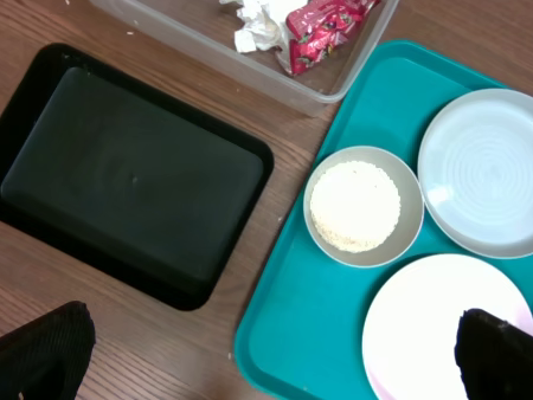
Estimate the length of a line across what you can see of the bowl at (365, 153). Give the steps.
Physical size ≈ 12.3 cm
Edges: (363, 146), (363, 266)
Size in the image = 266 - 146 = 120 px
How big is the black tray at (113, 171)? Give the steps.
Physical size ≈ 27.2 cm
Edges: (1, 116), (239, 234)
Size in the image = sqrt((239 - 1)^2 + (234 - 116)^2) = 266 px
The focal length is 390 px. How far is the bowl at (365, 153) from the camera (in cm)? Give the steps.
Distance = focal length * physical size / size in the image = 390 * 12.3 / 120 = 40.0 cm
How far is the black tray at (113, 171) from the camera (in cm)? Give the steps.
Distance = focal length * physical size / size in the image = 390 * 27.2 / 266 = 39.9 cm
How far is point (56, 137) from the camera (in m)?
0.42
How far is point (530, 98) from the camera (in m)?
0.42
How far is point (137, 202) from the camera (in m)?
0.42
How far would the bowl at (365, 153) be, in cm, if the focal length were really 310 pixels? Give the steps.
Distance = focal length * physical size / size in the image = 310 * 12.3 / 120 = 31.8 cm
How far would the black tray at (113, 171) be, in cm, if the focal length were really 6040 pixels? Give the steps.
Distance = focal length * physical size / size in the image = 6040 * 27.2 / 266 = 617.6 cm
